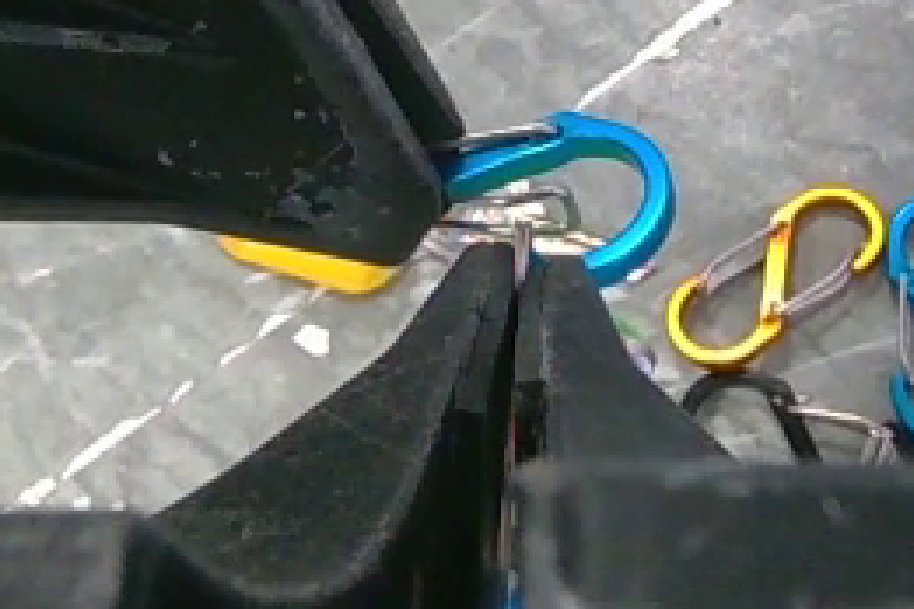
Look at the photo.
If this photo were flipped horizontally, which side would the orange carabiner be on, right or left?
Left

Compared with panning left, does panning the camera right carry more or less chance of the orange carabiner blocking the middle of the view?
More

